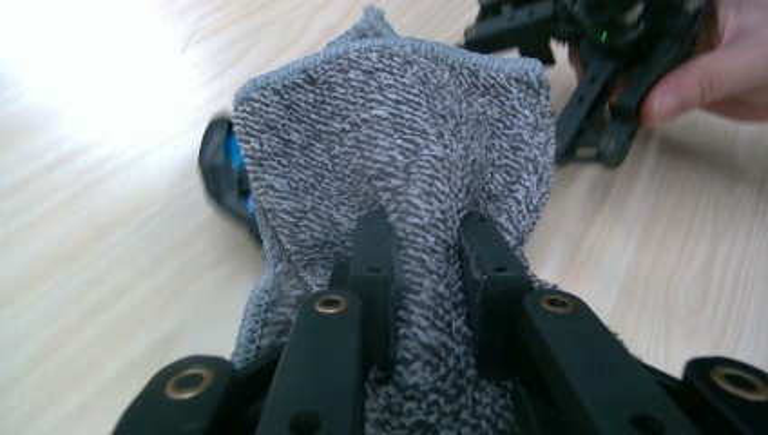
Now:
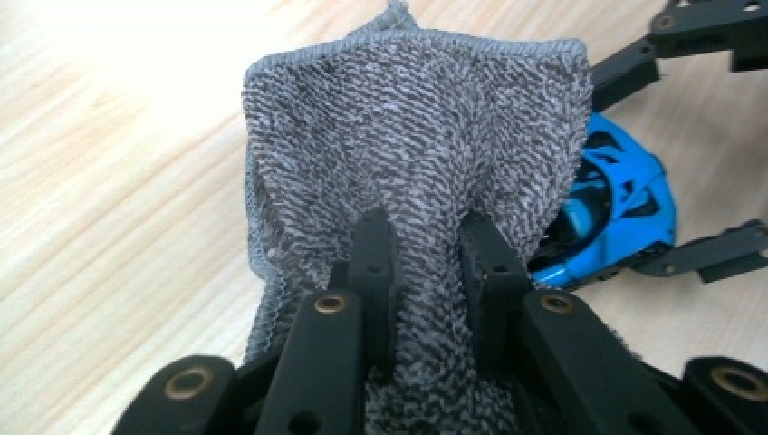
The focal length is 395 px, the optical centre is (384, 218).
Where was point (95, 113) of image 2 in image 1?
[59, 95]
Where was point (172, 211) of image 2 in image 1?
[123, 160]
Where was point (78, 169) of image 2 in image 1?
[42, 132]
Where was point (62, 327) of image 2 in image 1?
[20, 241]
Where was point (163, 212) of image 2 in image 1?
[115, 162]
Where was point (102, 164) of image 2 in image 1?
[64, 129]
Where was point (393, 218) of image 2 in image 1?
moved
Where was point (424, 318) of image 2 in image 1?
moved
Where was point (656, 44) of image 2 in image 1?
moved
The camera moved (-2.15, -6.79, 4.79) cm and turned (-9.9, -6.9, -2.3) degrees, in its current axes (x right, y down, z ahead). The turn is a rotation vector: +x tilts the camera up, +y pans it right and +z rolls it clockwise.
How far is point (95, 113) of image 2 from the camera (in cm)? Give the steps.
Same point in image 1: (59, 95)
Lens distortion: small
Without the rotation = (59, 95) rotated by (9.9, 6.9, 2.3) degrees = (119, 18)
Disparity in y = 18 - 113 = -95 px
Pixels from centre = 18 - 218 = -200 px
Depth = (focal length · move down - pixels from centre · move ahead) / disparity = (395 · (-6.79) - (-200) · 4.79) / (-95) = (-2682.05 - (-958)) / (-95) = -1724.05 / (-95) = 18.1 cm
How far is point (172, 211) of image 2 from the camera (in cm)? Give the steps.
Same point in image 1: (123, 160)
Lens distortion: small
Without the rotation = (123, 160) rotated by (9.9, 6.9, 2.3) degrees = (181, 85)
Disparity in y = 85 - 211 = -126 px
Pixels from centre = 85 - 218 = -133 px
Depth = (focal length · move down - pixels from centre · move ahead) / disparity = (395 · (-6.79) - (-133) · 4.79) / (-126) = (-2682.05 - (-637.07)) / (-126) = -2044.98 / (-126) = 16.2 cm
